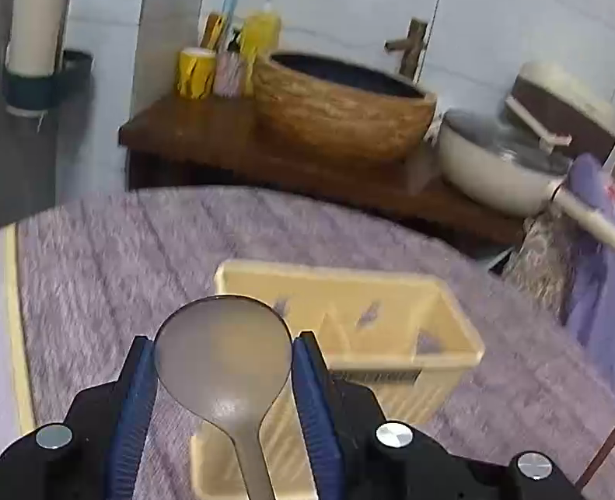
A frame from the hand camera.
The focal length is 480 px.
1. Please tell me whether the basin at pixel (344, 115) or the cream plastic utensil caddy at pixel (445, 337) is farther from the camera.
basin
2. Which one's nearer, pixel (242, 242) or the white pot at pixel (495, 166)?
pixel (242, 242)
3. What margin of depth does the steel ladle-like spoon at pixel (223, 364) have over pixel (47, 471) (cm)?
5.1
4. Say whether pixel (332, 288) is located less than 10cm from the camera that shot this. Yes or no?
no
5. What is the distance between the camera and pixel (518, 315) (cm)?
58.8
